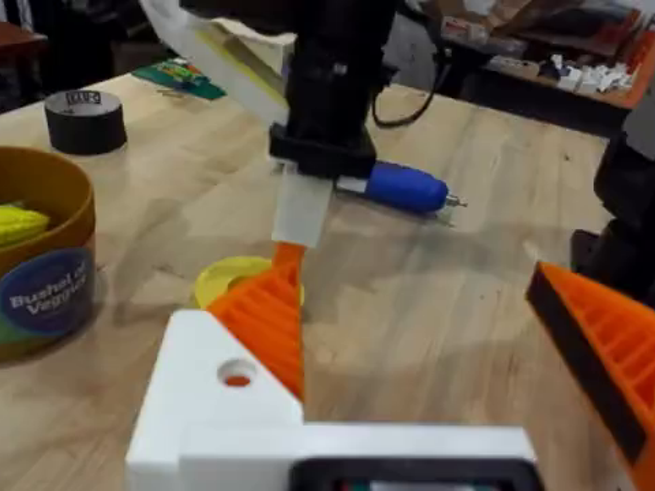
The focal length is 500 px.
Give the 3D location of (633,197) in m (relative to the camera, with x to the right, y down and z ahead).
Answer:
(0.239, -0.038, 0.403)

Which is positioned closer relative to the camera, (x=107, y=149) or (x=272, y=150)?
(x=272, y=150)

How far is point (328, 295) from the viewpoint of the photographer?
0.43 metres

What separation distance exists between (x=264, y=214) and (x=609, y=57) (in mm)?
1585

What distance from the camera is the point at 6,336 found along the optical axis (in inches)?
11.91

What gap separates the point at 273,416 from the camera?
12.0cm

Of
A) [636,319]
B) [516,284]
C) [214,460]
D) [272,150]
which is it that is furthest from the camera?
[516,284]

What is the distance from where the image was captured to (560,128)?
2.927 feet

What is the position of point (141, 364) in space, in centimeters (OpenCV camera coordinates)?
(-13.0, 8.3, 33.9)

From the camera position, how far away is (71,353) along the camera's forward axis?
1.105 ft

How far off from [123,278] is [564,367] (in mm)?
366

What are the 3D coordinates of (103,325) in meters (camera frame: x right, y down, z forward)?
(-0.168, 0.060, 0.363)

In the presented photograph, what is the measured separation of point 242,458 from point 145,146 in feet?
1.89

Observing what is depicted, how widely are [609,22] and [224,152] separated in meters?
1.53

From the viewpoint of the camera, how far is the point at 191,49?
0.982 ft

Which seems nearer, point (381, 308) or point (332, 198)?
point (381, 308)

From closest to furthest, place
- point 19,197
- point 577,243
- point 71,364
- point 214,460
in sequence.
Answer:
point 214,460 → point 71,364 → point 19,197 → point 577,243

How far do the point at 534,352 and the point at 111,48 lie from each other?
2.54m

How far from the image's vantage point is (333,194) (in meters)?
0.58

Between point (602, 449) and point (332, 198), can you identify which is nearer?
point (602, 449)

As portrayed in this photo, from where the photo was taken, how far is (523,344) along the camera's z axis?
0.42m

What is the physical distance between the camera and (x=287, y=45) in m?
0.89

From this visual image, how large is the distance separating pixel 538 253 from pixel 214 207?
347 mm
